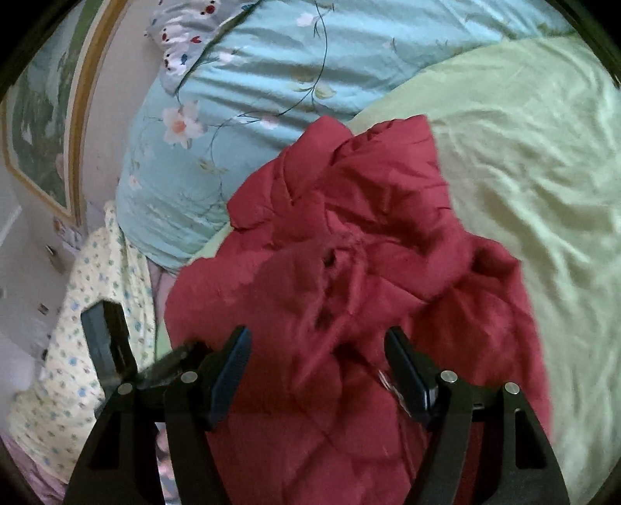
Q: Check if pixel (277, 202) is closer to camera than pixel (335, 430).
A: No.
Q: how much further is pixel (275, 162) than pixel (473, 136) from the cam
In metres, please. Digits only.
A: 0.191
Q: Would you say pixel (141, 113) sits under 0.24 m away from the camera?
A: No.
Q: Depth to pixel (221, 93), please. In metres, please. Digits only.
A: 0.314
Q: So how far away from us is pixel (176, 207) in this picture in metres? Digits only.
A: 0.535
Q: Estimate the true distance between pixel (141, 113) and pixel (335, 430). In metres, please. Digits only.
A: 0.627
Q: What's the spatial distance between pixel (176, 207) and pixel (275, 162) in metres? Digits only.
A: 0.332
